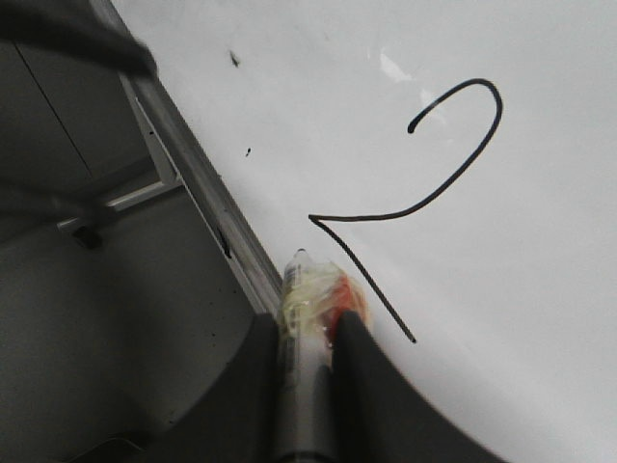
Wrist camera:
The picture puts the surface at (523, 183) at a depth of 206 millimetres.
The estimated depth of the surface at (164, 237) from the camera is 1304 millimetres.
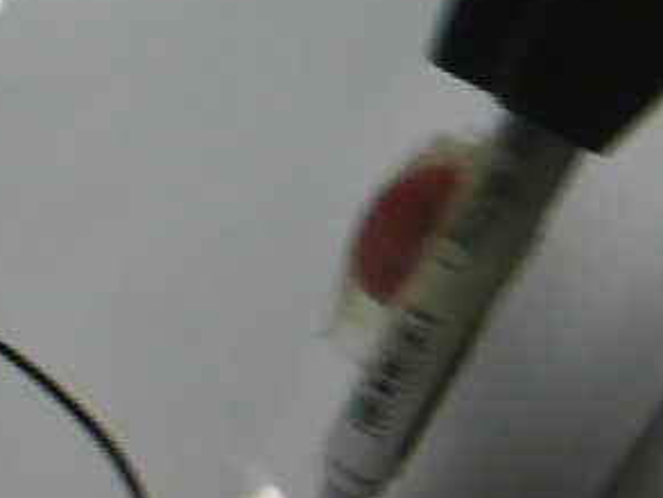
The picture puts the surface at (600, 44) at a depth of 147 millimetres.
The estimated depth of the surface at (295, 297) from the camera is 274 millimetres.
